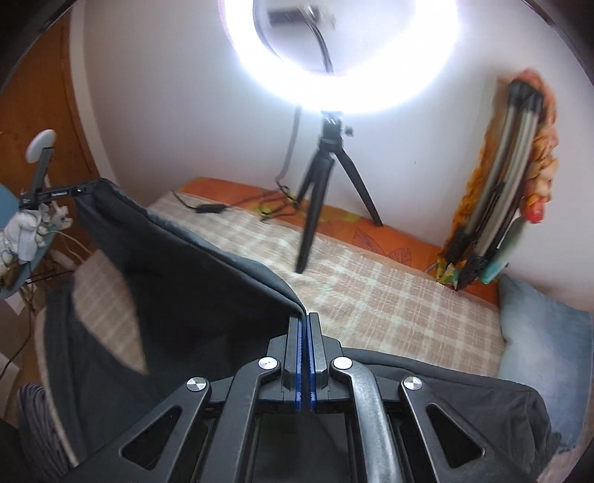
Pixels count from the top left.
Q1. Depth-wise, which is further back, point (204, 157) or point (279, 77)?
A1. Point (204, 157) is the more distant one.

Q2. point (280, 147) further than 58 cm from cam
(yes/no)
A2. no

Q3. Point (466, 367) is how far from the camera? Roughly is fine.
A3. Close to 20 cm.

